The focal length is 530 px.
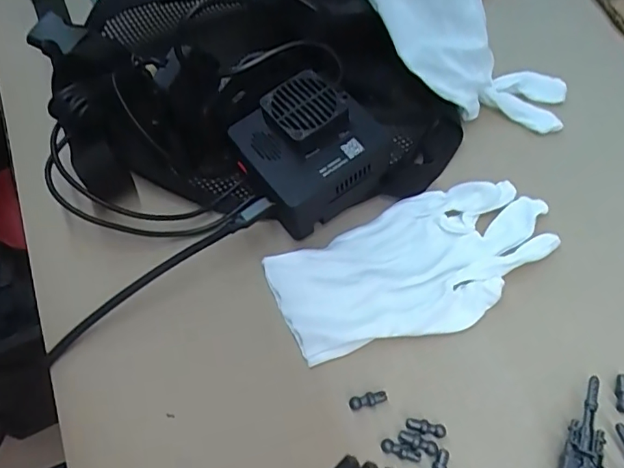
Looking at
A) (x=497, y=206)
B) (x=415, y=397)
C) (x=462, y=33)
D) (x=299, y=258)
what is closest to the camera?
(x=415, y=397)

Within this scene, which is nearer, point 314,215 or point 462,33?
point 314,215

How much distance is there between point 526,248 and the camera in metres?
0.334

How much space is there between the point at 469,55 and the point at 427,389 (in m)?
0.246

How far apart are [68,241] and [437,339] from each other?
23.6 centimetres

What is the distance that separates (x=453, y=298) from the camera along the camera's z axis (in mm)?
317

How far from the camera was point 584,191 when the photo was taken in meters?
0.379

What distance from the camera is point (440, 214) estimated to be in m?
0.351

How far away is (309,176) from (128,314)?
132 millimetres

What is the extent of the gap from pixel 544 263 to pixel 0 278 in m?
0.866

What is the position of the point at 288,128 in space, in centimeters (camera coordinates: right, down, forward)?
(-1.4, -6.3, 31.5)

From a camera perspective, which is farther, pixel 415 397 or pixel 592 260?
pixel 592 260

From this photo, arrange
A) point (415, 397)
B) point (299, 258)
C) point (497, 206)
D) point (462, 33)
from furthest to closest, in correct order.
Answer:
point (462, 33) > point (497, 206) > point (299, 258) > point (415, 397)

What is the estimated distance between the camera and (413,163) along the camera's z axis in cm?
37.2

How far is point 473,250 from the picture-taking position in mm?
335

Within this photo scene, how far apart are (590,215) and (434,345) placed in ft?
0.517

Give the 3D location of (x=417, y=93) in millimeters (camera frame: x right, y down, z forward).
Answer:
(79, -105, 393)

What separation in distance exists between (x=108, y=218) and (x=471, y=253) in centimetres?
22.3

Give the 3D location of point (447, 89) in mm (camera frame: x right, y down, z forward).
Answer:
(99, -105, 384)

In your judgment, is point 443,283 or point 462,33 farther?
point 462,33

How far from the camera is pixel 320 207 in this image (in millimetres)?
322

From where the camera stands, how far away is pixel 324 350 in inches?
11.65

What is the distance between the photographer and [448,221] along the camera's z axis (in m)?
0.348
